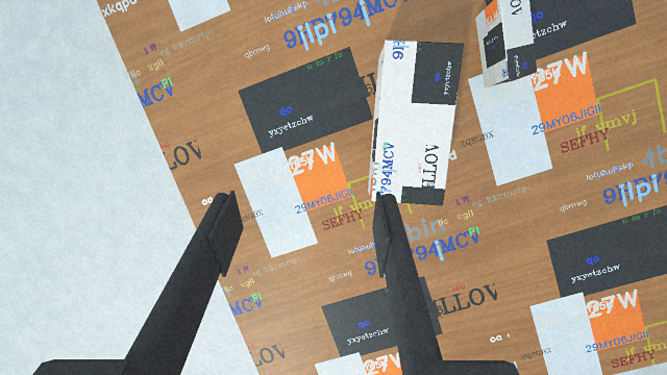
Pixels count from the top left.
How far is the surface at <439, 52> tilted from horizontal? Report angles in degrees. 0
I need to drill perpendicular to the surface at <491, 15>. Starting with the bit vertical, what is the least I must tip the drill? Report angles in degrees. 90
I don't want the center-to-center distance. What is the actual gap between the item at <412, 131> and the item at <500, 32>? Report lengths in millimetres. 30
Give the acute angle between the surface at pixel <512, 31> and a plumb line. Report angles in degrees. 90
